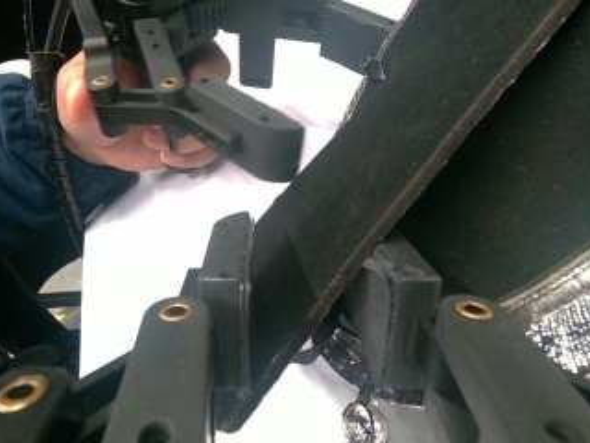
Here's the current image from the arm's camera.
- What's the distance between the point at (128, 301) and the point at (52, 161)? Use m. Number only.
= 0.10
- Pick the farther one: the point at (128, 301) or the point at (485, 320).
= point at (128, 301)
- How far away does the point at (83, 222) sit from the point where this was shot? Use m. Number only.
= 0.27
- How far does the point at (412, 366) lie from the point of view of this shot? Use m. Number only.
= 0.07
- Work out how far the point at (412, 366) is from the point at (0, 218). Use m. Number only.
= 0.28
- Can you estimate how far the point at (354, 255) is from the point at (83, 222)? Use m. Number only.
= 0.25
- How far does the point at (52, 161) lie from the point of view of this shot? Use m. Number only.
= 0.23
